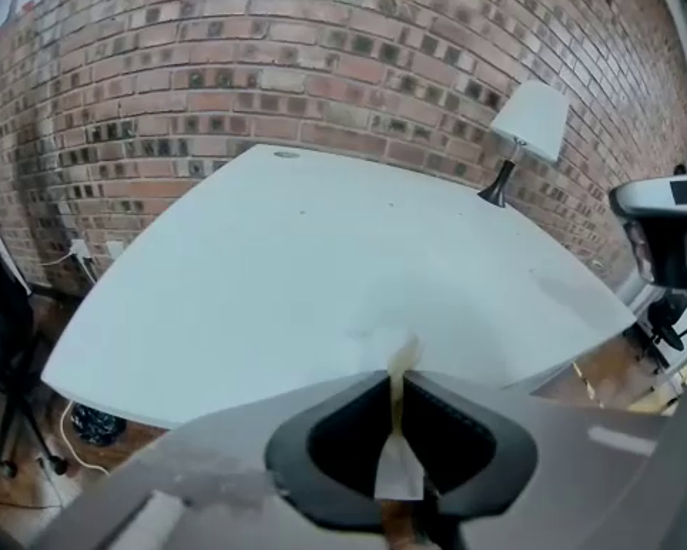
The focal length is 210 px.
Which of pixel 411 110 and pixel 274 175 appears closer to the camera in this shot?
pixel 274 175

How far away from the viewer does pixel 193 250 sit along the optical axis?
18.4 centimetres

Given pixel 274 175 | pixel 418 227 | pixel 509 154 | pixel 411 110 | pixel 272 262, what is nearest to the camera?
pixel 272 262

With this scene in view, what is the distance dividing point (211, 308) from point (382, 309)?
0.410 feet

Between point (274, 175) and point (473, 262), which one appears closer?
point (473, 262)

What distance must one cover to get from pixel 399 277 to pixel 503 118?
0.561 meters

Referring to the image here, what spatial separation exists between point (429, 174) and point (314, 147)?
0.356 meters

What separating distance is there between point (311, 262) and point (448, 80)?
24.65 inches

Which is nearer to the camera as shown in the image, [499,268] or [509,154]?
[499,268]

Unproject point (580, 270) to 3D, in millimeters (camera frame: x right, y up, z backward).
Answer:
(513, 4, -300)

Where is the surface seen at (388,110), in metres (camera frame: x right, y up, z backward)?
(0.102, 0.436, -0.473)

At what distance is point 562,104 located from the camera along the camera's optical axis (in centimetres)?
26.8

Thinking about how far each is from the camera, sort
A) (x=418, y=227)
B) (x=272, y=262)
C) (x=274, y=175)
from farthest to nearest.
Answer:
1. (x=274, y=175)
2. (x=418, y=227)
3. (x=272, y=262)

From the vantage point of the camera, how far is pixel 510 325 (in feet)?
0.552

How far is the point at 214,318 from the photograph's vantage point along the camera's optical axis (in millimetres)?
140

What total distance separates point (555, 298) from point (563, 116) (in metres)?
0.517

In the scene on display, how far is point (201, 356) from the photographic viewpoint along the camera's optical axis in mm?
119

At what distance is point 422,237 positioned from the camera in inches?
10.40

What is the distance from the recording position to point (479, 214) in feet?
1.304

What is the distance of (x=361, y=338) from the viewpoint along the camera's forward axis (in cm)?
14.7

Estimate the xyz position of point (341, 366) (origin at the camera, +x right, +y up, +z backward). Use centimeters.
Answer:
(-0.2, -5.7, -12.9)

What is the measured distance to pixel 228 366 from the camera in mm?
118

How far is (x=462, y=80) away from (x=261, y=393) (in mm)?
753
